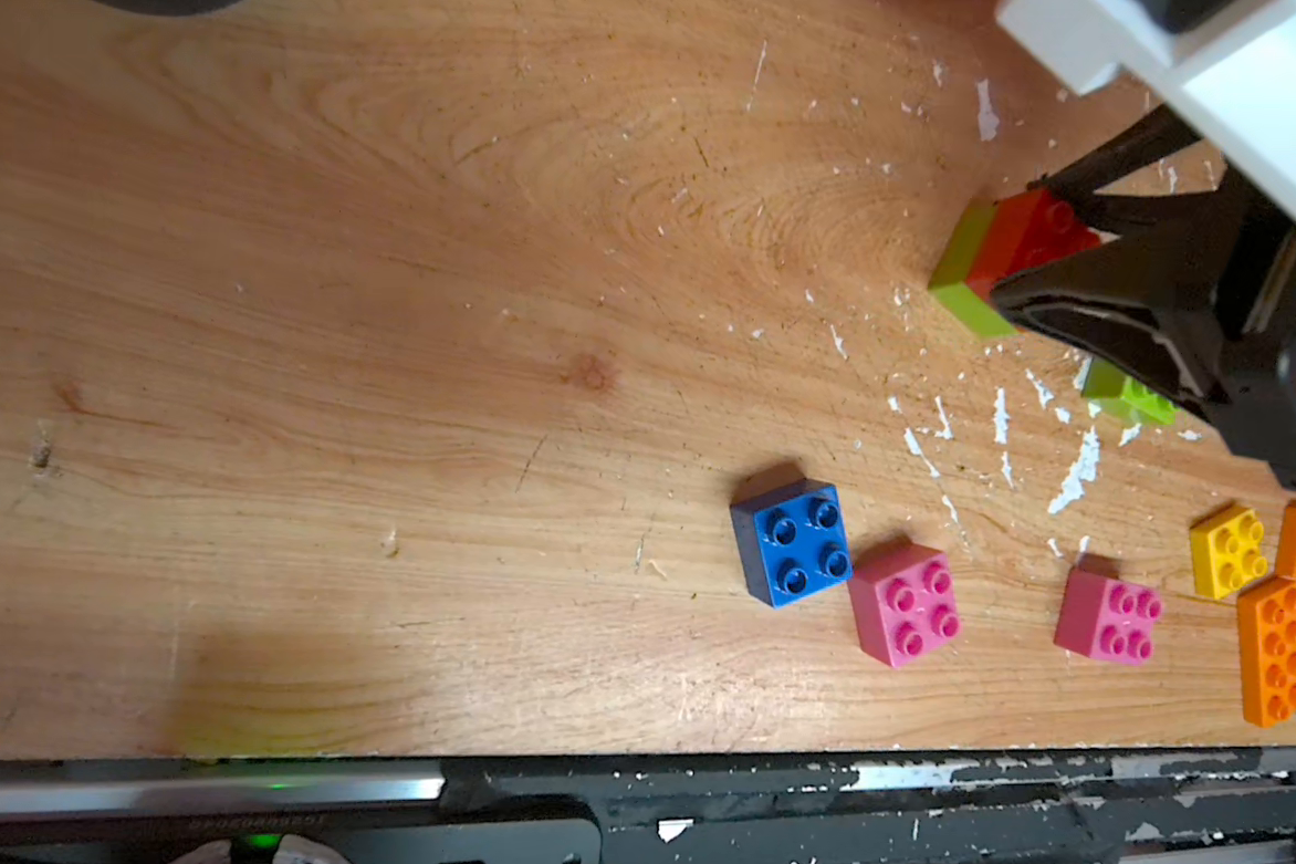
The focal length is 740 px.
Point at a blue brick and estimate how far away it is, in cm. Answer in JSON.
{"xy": [788, 523], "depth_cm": 24.0}
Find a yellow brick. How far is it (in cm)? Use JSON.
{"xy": [1231, 564], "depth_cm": 34.2}
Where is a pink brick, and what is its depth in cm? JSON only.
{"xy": [906, 611], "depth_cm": 26.1}
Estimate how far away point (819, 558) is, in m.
0.247
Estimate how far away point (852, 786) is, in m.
0.292
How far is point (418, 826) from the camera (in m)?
0.224
